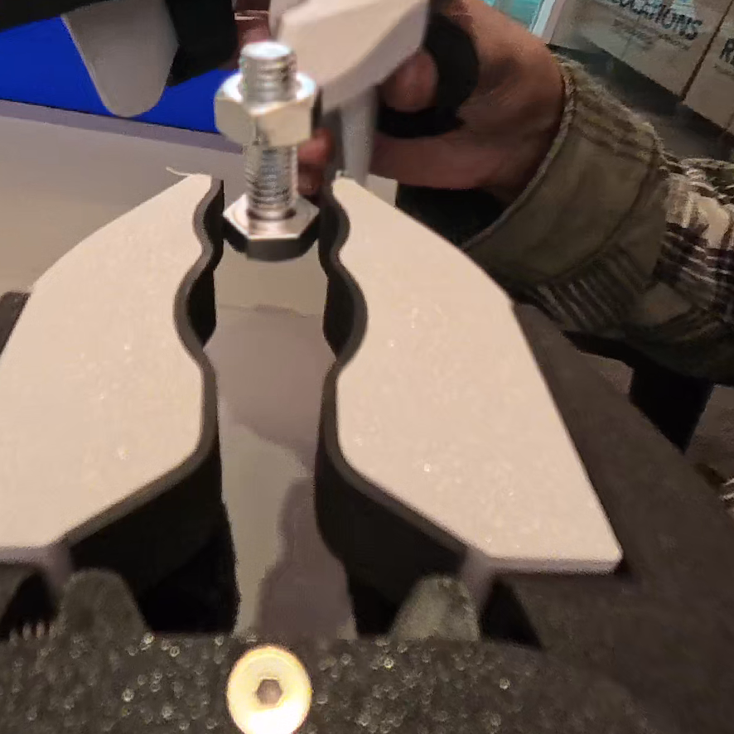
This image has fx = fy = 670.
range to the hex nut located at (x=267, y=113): 10.6 centimeters
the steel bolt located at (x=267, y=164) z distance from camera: 11.4 centimeters
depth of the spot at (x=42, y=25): 38.4 centimeters
